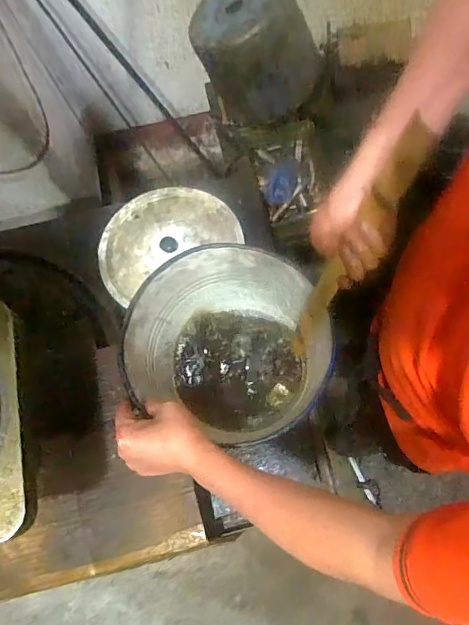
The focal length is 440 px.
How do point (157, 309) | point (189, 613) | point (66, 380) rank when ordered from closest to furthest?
point (157, 309), point (66, 380), point (189, 613)

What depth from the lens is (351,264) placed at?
17.26 inches

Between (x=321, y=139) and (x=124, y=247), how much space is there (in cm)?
56.3

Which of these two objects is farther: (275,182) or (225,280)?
(275,182)

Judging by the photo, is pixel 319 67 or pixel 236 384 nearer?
pixel 236 384

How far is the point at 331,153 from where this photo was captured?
110.4 centimetres

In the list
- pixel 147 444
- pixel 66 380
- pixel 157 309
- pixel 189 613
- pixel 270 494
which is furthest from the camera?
pixel 189 613

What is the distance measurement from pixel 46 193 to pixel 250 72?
0.67 metres

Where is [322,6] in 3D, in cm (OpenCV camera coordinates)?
(26.2, -82.7, 130.6)

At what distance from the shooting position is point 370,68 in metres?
1.09

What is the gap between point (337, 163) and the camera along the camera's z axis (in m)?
1.09

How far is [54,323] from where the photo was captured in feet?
2.54

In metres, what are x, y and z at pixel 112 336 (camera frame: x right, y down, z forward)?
(-0.192, 0.048, 0.774)

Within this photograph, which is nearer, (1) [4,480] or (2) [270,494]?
(2) [270,494]

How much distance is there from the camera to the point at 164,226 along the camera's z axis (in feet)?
2.84

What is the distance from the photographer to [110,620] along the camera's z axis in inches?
49.05

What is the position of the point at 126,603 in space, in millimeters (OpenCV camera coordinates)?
(-313, 868, 1262)

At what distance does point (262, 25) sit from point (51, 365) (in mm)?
756

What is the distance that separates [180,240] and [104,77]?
29.50 inches

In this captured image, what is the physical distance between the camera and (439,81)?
0.37 meters

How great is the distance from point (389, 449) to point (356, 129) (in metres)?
0.80

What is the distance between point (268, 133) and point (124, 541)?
0.92 m

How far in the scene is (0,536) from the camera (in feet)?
1.52
